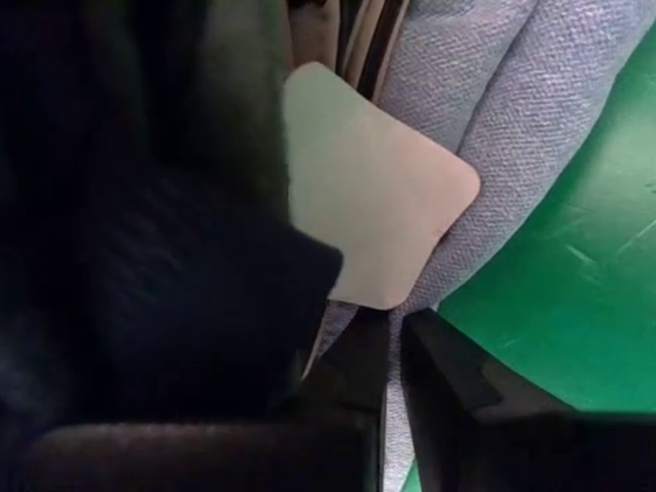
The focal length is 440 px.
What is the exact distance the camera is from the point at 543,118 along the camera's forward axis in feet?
0.276

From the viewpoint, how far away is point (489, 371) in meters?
0.066

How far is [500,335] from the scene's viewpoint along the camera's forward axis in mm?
115

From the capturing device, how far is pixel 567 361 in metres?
0.106

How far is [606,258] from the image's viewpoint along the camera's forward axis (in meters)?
0.100

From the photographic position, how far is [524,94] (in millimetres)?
84

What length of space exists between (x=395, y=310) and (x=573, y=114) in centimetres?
5.4

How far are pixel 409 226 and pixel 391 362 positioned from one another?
0.033 metres

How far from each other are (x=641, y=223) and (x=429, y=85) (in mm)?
59

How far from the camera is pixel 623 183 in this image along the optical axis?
0.098m

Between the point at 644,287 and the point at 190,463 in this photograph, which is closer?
the point at 190,463

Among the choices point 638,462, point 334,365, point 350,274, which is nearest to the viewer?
point 638,462

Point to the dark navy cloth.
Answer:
[219,301]

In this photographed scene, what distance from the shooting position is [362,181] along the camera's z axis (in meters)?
0.088

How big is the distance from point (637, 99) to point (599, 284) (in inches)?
1.70

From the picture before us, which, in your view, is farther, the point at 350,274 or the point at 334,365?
the point at 350,274

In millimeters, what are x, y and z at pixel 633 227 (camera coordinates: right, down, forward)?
(70, -4, 97)

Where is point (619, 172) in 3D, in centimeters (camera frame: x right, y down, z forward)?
(6.7, -1.7, 9.8)
